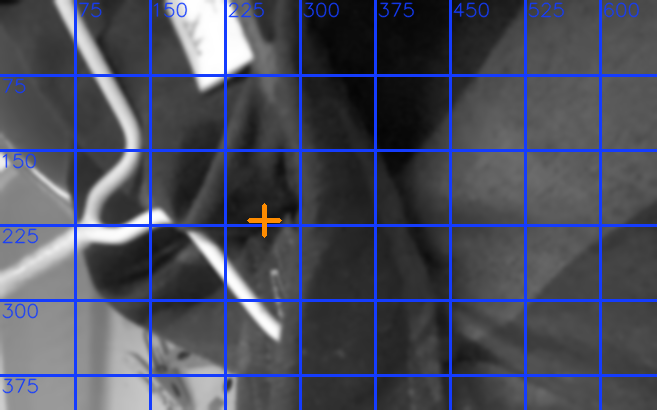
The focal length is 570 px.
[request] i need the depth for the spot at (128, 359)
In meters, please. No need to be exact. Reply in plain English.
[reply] The camera's distance to the spot at (128, 359) comes out to 0.34 metres.
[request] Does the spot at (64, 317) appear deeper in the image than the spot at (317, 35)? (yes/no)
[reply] Yes.
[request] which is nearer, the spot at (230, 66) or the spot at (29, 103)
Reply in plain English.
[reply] In the depth comparison of the spot at (230, 66) and the spot at (29, 103), the closer one is the spot at (230, 66).
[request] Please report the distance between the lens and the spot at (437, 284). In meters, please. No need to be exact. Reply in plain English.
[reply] Along the camera's viewing axis, the spot at (437, 284) is 0.12 metres out.
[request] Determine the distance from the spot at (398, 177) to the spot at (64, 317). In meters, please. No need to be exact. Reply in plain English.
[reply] The spot at (64, 317) lies at a distance from the spot at (398, 177) of about 0.31 metres.
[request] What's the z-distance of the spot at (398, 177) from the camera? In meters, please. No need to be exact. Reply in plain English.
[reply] The spot at (398, 177) lies at roughly 0.11 metres from the camera.
